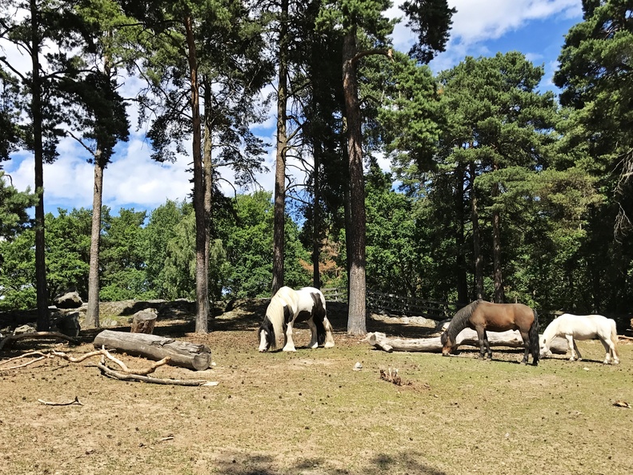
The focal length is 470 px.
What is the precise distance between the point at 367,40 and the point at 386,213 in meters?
22.0

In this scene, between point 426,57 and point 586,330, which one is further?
point 426,57

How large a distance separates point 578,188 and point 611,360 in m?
9.66

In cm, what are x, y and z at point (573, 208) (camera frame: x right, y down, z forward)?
(1075, -120, 1943)

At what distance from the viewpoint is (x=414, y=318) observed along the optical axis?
81.6 ft

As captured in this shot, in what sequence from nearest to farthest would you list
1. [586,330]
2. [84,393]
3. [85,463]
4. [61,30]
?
[85,463], [84,393], [586,330], [61,30]

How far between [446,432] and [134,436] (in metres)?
4.05

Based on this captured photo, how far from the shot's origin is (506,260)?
29920mm

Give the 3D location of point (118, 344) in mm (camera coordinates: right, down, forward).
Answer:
(-4507, 2449, 10804)

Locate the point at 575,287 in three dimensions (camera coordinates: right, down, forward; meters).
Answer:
(19.75, 3.84, 35.36)

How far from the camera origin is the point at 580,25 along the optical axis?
841 inches

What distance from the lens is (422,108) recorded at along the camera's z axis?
12878 millimetres

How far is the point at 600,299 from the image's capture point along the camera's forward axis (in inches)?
1212

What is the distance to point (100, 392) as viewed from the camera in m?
7.84

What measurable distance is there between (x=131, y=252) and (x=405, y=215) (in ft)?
93.8

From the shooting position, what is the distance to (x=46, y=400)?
7.22m

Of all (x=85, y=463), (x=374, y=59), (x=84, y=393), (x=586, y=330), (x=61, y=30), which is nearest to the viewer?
(x=85, y=463)

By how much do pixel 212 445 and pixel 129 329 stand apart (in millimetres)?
14407

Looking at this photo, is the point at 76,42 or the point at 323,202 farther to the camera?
the point at 323,202

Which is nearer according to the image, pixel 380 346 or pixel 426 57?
pixel 380 346

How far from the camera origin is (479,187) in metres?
25.7

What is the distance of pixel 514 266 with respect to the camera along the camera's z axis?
1350 inches

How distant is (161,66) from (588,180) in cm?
1784
